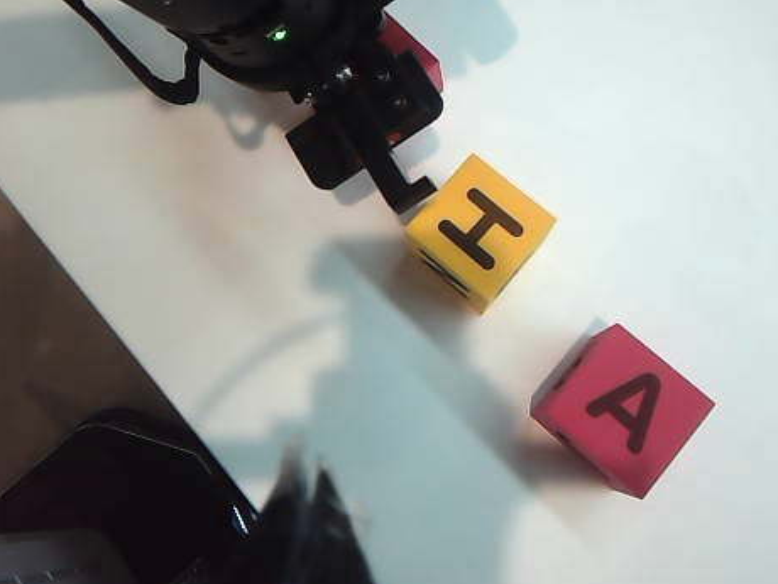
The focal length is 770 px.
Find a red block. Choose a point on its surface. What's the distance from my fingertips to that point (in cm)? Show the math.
Where the fingertips would meet: pixel (309, 486), depth ≈ 9.6 cm
Red block: pixel (621, 408), depth ≈ 32.3 cm
Forward = object depth − fingertip depth = 32.3 − 9.6 = 22.7 cm
Right of the fingertips ≈ 10.9 cm
Down from the fingertips ≈ 5.5 cm
Distance = √(forward² + right² + down²) = √(22.7² + 10.9² + 5.5²) = 25.8 cm
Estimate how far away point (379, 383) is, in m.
0.379
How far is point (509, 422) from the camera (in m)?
0.371
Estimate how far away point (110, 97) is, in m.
0.433
